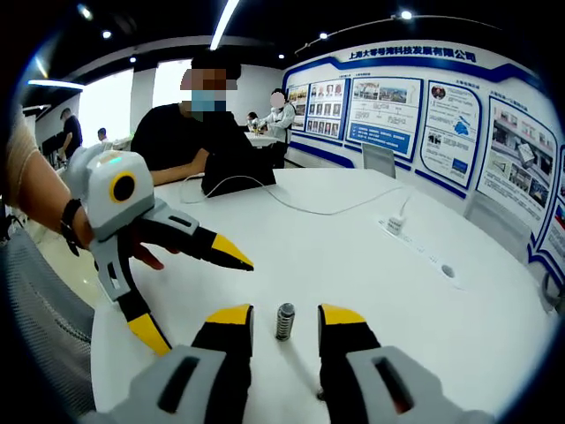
Q: The spot at pixel column 194, row 224 is how far from the camera?
A: Roughly 175mm.
Q: Quick check: how far is the spot at pixel column 194, row 224 from the spot at pixel column 237, row 197?
A: Roughly 314mm.
Q: Which one's further back, the spot at pixel column 269, row 221 or the spot at pixel column 237, row 197?
A: The spot at pixel column 237, row 197.
